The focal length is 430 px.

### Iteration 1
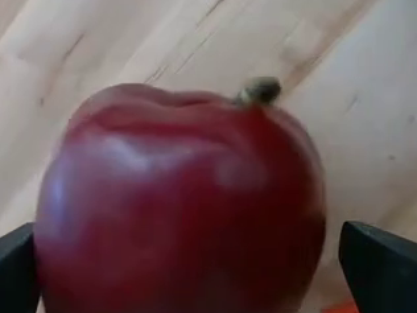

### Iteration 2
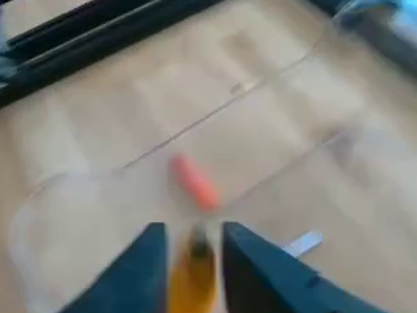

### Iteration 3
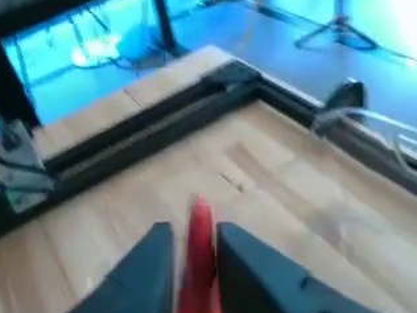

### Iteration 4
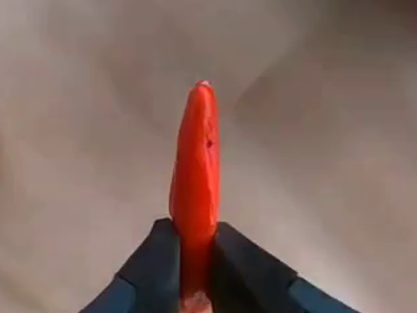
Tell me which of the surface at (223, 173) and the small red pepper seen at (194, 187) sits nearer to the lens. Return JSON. {"estimate": "small red pepper seen at (194, 187)"}
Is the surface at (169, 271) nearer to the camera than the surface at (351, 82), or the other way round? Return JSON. {"estimate": "surface at (169, 271)"}
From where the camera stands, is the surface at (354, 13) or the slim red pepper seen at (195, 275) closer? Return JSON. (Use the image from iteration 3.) {"estimate": "slim red pepper seen at (195, 275)"}
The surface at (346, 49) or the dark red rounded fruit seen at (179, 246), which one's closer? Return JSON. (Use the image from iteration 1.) {"estimate": "dark red rounded fruit seen at (179, 246)"}
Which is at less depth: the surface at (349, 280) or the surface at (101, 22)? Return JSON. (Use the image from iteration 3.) {"estimate": "surface at (349, 280)"}
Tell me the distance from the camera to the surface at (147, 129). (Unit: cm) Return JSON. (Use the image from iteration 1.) {"estimate_cm": 8.0}
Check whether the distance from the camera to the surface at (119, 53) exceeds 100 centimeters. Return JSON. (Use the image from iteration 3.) {"estimate": true}
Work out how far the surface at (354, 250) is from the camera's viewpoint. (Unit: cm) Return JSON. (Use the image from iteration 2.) {"estimate_cm": 28.1}
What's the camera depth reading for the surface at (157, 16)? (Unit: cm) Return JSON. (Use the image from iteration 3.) {"estimate_cm": 274.3}
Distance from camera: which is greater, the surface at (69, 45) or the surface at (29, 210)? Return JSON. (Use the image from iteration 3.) {"estimate": "surface at (69, 45)"}
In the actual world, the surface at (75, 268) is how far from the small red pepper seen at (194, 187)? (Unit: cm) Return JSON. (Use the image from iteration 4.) {"estimate_cm": 7.9}
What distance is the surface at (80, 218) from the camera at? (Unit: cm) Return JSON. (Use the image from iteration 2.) {"estimate_cm": 32.0}
